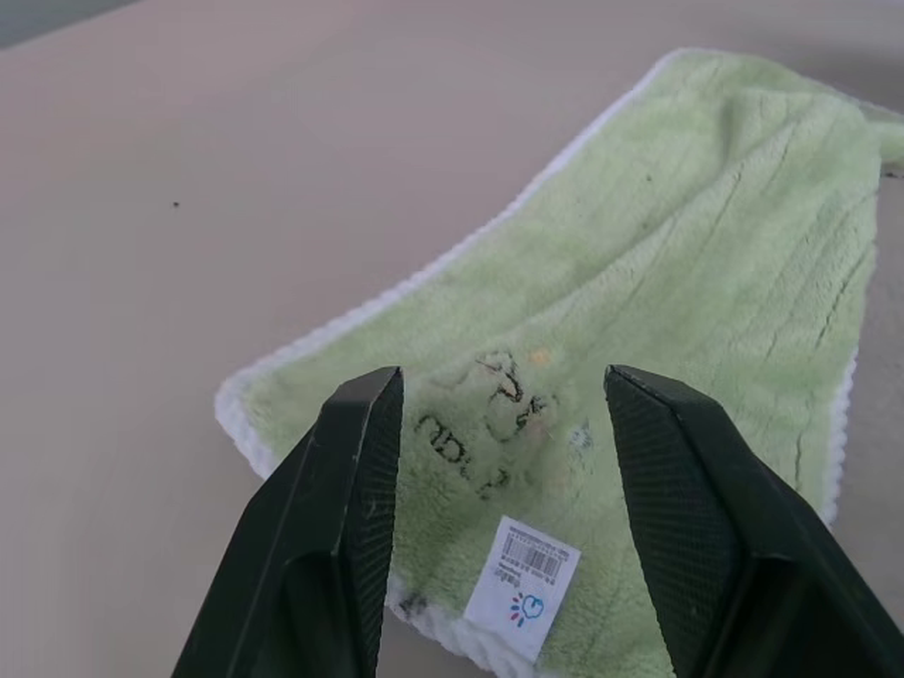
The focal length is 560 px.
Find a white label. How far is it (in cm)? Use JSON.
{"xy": [524, 572], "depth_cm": 13.3}
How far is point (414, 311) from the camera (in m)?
0.21
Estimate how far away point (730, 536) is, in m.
0.06
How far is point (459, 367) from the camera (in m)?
0.16
